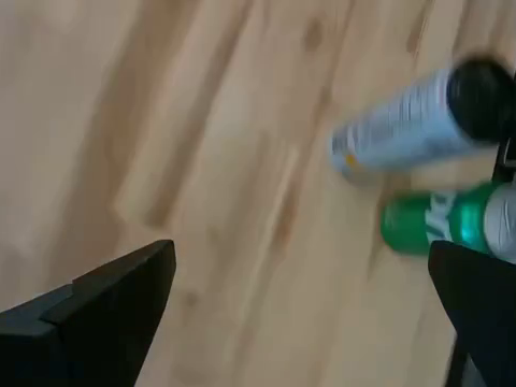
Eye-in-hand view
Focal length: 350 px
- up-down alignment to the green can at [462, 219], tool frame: down by 51 mm
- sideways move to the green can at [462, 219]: right by 131 mm
